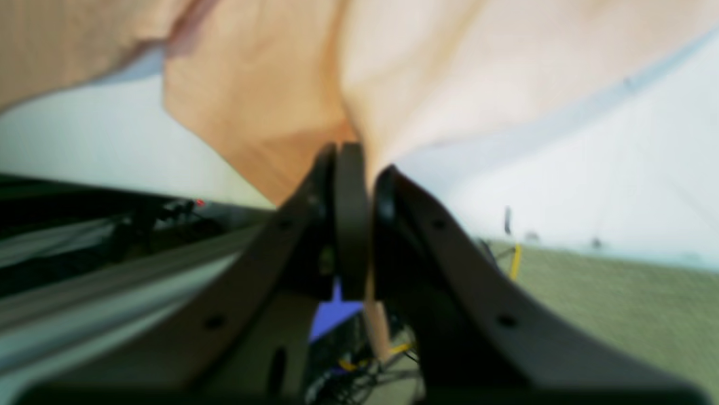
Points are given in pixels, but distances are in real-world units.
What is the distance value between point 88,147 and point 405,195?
0.260 m

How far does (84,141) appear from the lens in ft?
0.853

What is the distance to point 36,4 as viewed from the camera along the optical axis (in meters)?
0.261

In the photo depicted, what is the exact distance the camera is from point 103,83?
236 mm

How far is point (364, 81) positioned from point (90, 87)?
221mm

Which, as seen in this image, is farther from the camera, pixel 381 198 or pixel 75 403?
pixel 381 198

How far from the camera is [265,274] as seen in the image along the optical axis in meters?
0.070

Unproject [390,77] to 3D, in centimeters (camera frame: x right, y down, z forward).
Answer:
(1.0, -4.0, 11.7)

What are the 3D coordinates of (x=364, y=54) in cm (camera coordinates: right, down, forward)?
(0.2, -4.8, 12.0)

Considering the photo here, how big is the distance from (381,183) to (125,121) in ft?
0.669

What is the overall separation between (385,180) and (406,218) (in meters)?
0.013

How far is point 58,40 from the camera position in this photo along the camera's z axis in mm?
253

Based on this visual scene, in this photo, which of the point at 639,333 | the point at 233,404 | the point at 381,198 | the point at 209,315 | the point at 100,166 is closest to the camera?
the point at 233,404

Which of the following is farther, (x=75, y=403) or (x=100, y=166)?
(x=100, y=166)

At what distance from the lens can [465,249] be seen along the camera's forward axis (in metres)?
0.075

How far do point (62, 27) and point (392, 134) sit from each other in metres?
0.269

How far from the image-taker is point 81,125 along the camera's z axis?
0.849ft

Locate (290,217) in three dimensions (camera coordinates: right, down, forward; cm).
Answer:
(-1.6, 0.3, 8.8)

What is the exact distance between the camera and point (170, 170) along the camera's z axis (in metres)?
0.214

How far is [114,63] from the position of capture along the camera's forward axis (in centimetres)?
22.5

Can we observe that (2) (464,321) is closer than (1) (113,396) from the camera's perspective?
No

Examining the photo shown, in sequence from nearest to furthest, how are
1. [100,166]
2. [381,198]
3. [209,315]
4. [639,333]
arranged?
[209,315], [381,198], [100,166], [639,333]
